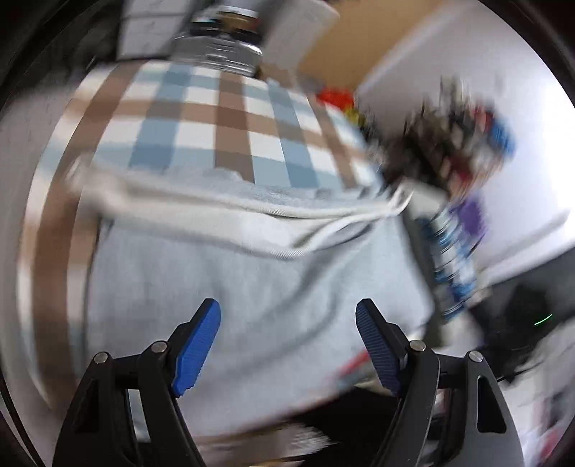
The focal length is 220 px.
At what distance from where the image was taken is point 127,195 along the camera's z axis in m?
0.183

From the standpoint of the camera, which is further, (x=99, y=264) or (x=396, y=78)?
(x=396, y=78)

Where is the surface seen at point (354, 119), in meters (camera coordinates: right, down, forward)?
(0.501, -0.913, 1.396)

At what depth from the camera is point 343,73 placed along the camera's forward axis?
1.510 meters

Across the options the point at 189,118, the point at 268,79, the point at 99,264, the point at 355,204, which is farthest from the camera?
the point at 268,79

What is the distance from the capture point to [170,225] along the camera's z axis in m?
0.207

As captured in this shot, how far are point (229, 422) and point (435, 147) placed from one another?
5.004ft

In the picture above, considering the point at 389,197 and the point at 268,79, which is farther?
the point at 268,79

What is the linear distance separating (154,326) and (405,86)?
2084mm

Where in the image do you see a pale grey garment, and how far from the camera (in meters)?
(252, 273), 0.237 meters

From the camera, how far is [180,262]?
0.197m

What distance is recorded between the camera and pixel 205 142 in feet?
0.906

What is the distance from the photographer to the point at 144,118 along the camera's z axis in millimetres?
233

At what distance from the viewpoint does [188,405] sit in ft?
0.489

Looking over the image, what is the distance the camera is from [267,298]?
0.236 meters

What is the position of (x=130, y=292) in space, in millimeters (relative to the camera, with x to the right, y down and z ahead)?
(-145, 46, 165)

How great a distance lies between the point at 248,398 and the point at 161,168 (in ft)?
0.899

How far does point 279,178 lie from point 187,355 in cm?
29.0
